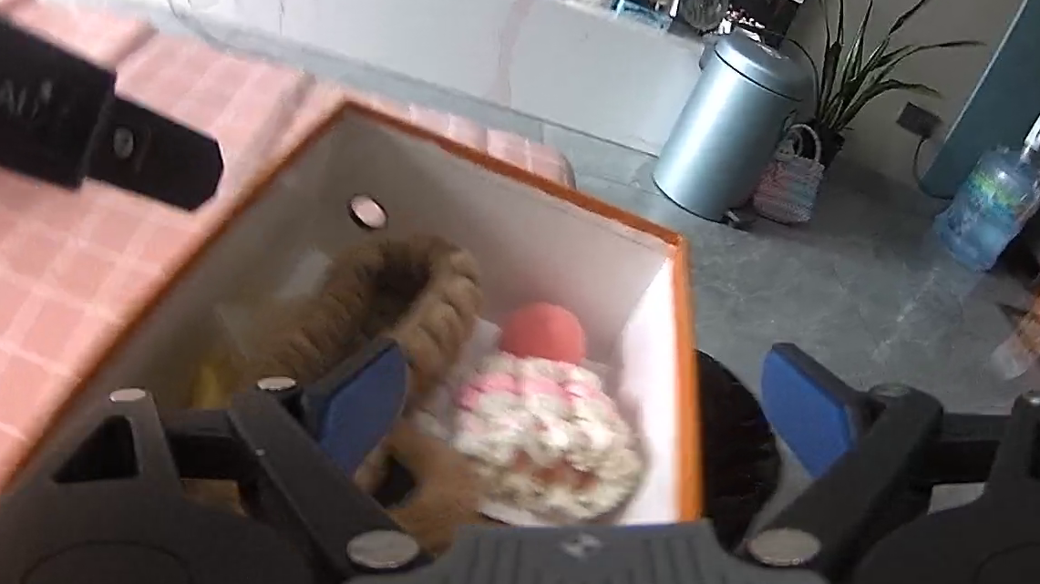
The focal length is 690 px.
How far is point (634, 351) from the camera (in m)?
0.394
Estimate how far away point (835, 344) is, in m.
1.380
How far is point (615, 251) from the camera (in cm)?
39.8
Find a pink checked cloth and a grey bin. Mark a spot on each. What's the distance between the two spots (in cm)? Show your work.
Pink checked cloth: pixel (2, 285), depth ≈ 27.8 cm
Grey bin: pixel (751, 92), depth ≈ 145.6 cm
Offset across the image ≈ 74.0 cm
Depth offset = 145.6 − 27.8 = 117.8 cm
Distance = √(offset across the image² + depth offset²) = √(74.0² + 117.8²) = 139.1 cm
